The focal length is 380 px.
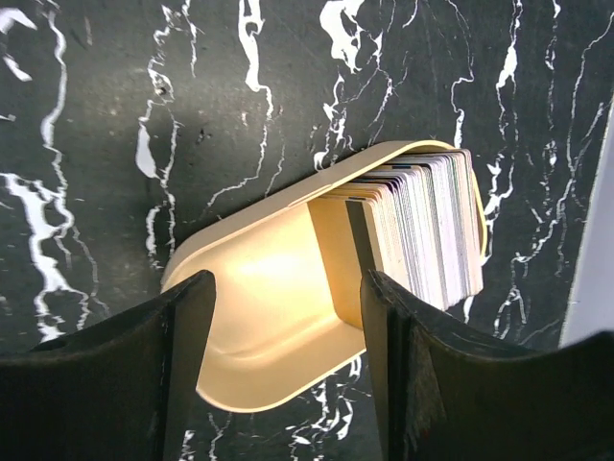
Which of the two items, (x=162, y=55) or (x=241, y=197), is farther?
(x=241, y=197)

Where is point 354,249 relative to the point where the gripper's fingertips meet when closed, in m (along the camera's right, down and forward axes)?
(0.034, -0.009, 0.056)

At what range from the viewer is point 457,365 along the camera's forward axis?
6.0cm

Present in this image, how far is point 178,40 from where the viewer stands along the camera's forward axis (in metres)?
0.188

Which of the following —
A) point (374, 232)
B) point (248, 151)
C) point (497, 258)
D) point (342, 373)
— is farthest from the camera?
point (497, 258)

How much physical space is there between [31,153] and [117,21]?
0.247 feet

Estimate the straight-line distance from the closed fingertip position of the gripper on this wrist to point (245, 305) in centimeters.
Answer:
9.1

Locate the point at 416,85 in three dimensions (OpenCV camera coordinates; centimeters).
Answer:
(6.9, -9.3, 23.7)

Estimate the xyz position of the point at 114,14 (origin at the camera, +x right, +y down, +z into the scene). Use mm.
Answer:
(-91, -104, 177)

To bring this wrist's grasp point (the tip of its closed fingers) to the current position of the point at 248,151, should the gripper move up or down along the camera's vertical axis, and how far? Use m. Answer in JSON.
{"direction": "up", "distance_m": 0.063}

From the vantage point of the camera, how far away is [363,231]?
0.194 metres

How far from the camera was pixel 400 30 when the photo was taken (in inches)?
8.85

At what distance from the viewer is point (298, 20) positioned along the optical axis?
20.4cm

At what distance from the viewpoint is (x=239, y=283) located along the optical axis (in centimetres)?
22.6

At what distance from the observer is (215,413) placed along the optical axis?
0.247m

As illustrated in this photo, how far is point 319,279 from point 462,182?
0.103 meters

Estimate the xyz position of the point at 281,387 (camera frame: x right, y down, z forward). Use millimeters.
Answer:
(-15, 87, 214)

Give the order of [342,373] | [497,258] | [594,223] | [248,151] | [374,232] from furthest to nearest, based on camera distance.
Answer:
[594,223] → [497,258] → [342,373] → [248,151] → [374,232]

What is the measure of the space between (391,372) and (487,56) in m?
0.235

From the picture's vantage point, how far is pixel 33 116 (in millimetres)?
176

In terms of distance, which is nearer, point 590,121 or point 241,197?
point 241,197

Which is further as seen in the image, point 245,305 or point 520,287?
point 520,287

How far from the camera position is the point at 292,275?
0.236 m

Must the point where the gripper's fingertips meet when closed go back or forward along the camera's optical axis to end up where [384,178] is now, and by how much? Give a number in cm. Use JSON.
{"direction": "forward", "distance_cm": 4.4}

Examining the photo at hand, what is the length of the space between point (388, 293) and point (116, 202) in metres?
0.153

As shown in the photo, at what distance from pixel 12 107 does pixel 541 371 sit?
0.725ft

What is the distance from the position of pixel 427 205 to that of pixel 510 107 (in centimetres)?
13.3
